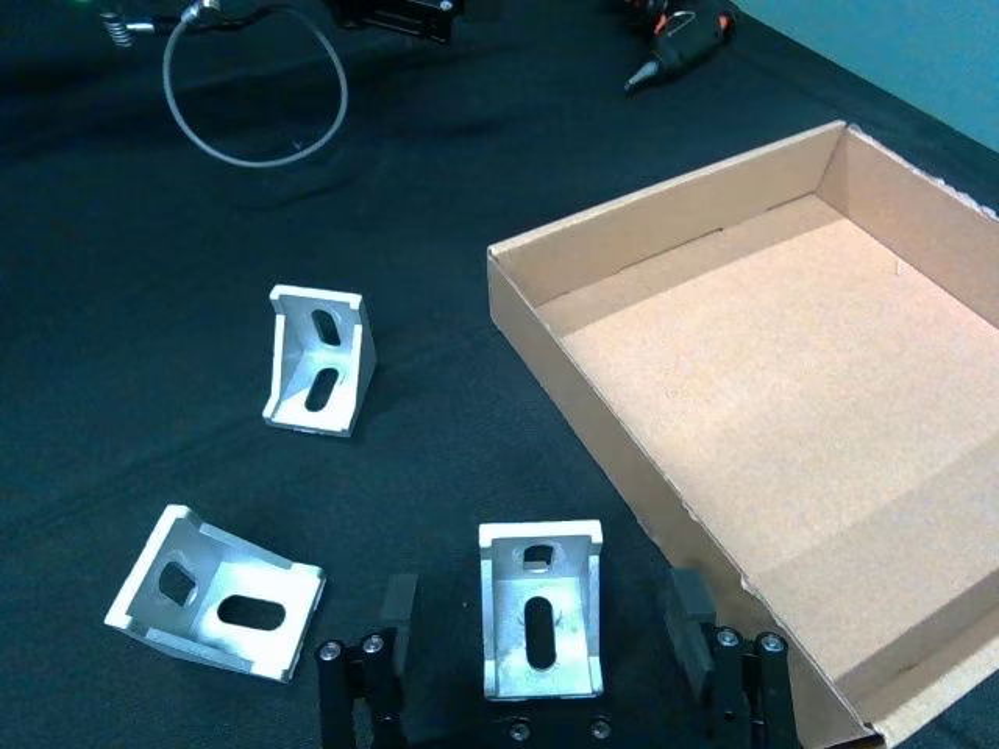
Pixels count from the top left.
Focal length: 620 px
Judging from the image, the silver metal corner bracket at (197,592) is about 5cm long.
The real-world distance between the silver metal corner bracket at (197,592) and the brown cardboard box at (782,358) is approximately 24cm.
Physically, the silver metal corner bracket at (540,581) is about 5cm in length.
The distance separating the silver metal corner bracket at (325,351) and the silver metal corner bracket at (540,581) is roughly 13cm.
